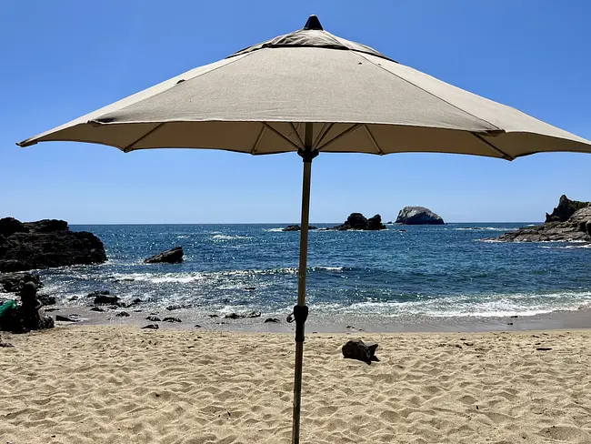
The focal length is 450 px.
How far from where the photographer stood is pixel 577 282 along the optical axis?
2008 centimetres

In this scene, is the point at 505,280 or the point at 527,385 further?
the point at 505,280

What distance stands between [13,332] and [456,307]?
12414 mm

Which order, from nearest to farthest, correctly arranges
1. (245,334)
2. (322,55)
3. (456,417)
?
1. (322,55)
2. (456,417)
3. (245,334)

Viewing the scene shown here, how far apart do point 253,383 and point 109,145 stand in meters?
3.42

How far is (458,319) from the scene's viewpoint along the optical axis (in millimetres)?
12578

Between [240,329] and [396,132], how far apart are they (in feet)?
28.9

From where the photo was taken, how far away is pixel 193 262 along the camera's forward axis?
34.2 metres

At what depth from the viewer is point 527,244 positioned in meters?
49.5

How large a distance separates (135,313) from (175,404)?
10.1 metres

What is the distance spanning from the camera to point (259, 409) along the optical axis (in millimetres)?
4707

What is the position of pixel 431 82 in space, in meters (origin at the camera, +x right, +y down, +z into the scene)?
(0.74, -0.76, 2.47)

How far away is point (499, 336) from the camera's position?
31.3 feet

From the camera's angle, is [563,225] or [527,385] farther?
[563,225]

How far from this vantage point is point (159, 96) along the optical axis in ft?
6.64

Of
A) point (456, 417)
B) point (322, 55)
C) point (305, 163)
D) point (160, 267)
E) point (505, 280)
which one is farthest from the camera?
point (160, 267)

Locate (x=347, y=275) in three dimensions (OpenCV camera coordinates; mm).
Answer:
(2899, 2950, 24984)

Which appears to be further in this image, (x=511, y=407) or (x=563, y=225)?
(x=563, y=225)

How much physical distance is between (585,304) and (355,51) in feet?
51.2

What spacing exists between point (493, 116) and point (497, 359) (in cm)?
580

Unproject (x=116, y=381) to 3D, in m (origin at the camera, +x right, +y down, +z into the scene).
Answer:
(-2.20, 1.96, 5.55)

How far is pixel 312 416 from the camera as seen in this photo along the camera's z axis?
4.55 m

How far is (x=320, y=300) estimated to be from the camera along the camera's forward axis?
16.5m
